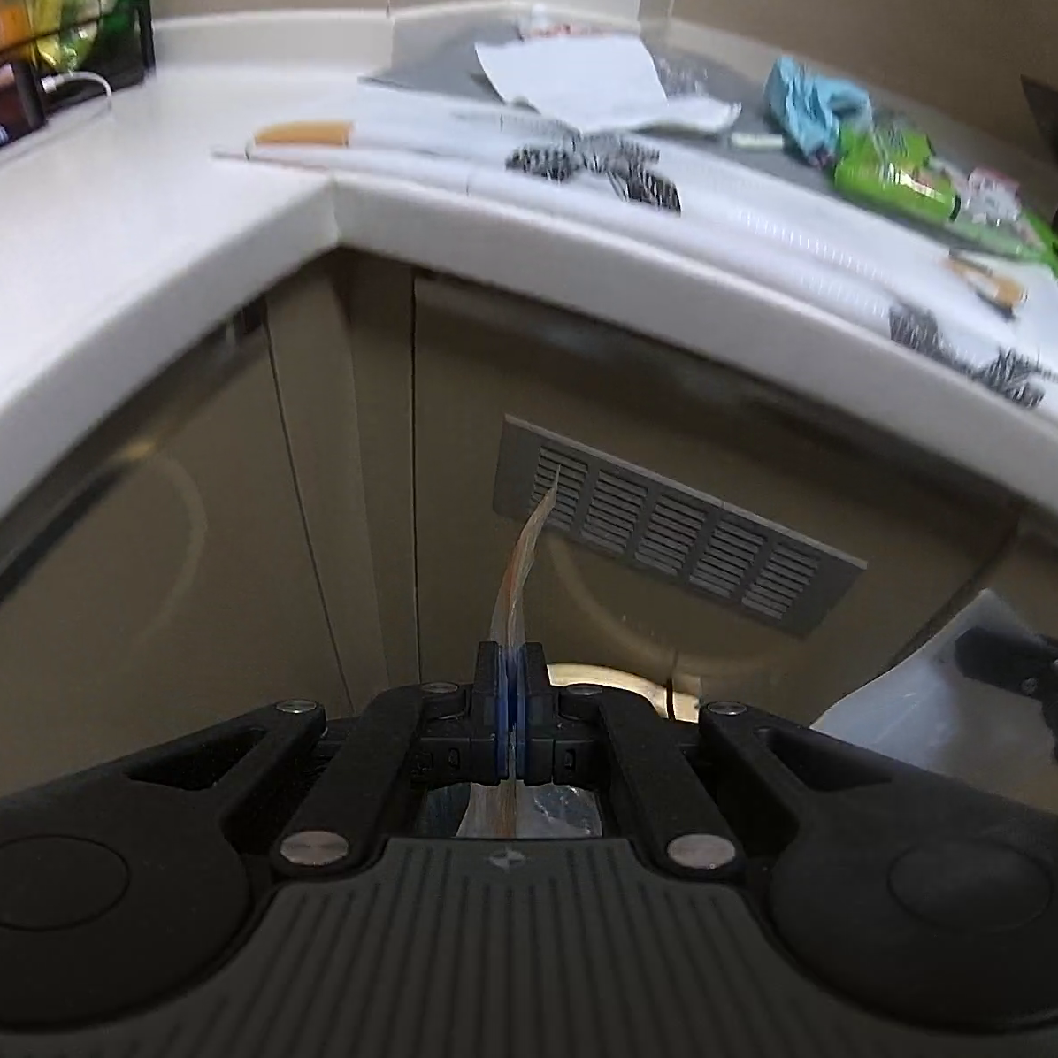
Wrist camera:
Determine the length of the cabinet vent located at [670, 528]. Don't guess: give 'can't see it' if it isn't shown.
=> ~8.9 inches
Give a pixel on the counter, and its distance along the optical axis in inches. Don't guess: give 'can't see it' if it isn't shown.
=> [87, 279], 8.9 inches
